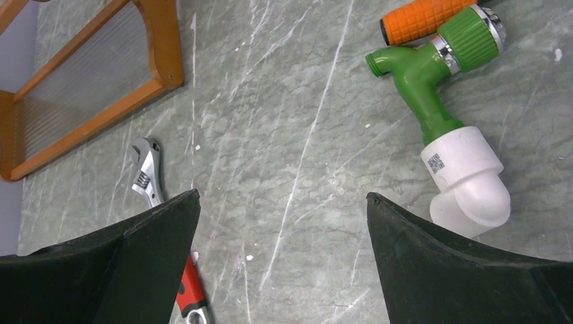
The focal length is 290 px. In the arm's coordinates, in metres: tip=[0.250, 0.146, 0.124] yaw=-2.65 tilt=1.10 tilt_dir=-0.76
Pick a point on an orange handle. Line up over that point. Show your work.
Orange handle: pixel (414, 20)
Going straight down, the gripper lands at: (357, 199)
Error right in the picture ≈ 0.057 m
Error up in the picture ≈ 0.128 m
Picture right, in the arm's axes = (cos(yaw), sin(yaw)) = (cos(-2.65), sin(-2.65)) = (-0.882, -0.472)
Picture up, in the arm's axes = (-sin(yaw), cos(yaw)) = (0.472, -0.882)
Move = error right × picture right + error up × picture up = 0.057 × (-0.882, -0.472) + 0.128 × (0.472, -0.882) = (0.010, -0.140) m
Goal = tip + move = (0.250, 0.146) + (0.010, -0.140) = (0.260, 0.006) m
Length of the move = √(0.010² + (-0.140)²) = 0.140 m
Lined up already (within 0.02 m)? 0.140 ≥ 0.02, so no
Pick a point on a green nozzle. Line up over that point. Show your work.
Green nozzle: pixel (464, 47)
Going straight down, the gripper lands at: (357, 199)
Error right in the picture ≈ 0.087 m
Error up in the picture ≈ 0.095 m
Picture right, in the arm's axes = (cos(yaw), sin(yaw)) = (cos(-2.65), sin(-2.65)) = (-0.882, -0.472)
Picture up, in the arm's axes = (-sin(yaw), cos(yaw)) = (0.472, -0.882)
Move = error right × picture right + error up × picture up = 0.087 × (-0.882, -0.472) + 0.095 × (0.472, -0.882) = (-0.032, -0.125) m
Goal = tip + move = (0.250, 0.146) + (-0.032, -0.125) = (0.218, 0.021) m
Length of the move = √((-0.032)² + (-0.125)²) = 0.129 m
Lined up already (within 0.02 m)? 0.129 ≥ 0.02, so no
